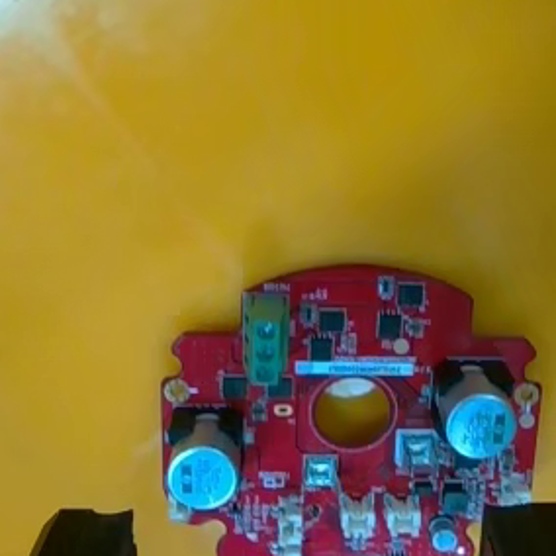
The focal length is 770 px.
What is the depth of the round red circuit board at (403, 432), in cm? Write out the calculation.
Physical size ≈ 9.1 cm
Edges: (165, 432), (537, 432)
Apparent size = 537 - 165 = 372 px
Distance = focal length × physical size / apparent size = 770 × 9.1 / 372 = 18.8 cm
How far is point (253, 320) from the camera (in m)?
0.169
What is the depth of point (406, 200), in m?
0.173
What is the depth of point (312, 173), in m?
0.170
